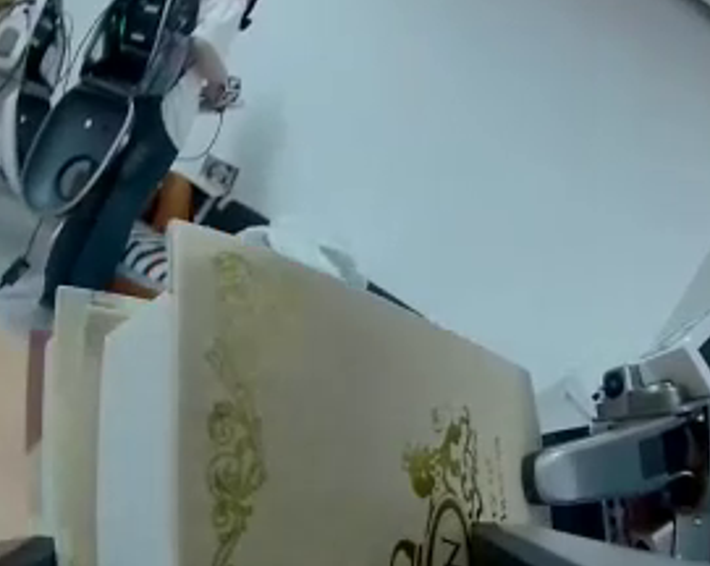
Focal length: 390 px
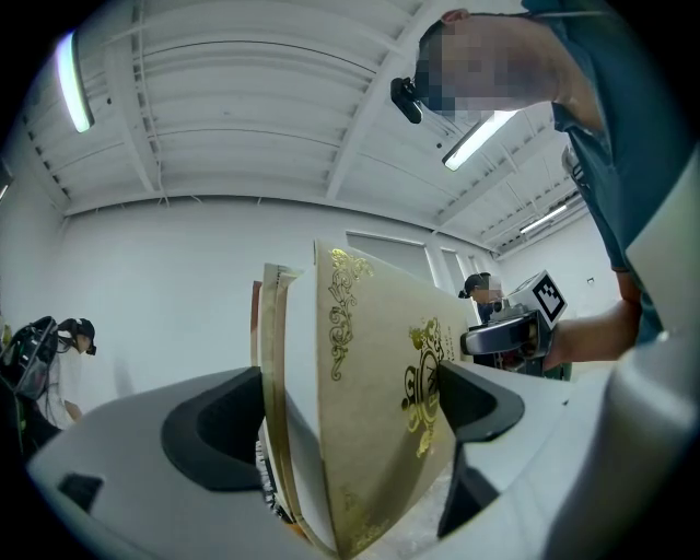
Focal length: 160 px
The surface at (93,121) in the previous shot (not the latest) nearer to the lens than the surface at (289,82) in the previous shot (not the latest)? yep
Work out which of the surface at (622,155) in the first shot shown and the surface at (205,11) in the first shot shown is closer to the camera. surface at (205,11) in the first shot shown
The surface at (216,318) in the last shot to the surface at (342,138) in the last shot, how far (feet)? 6.1
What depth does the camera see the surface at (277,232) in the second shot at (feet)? 4.9
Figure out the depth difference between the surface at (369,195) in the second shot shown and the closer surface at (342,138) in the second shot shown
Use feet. 2.4
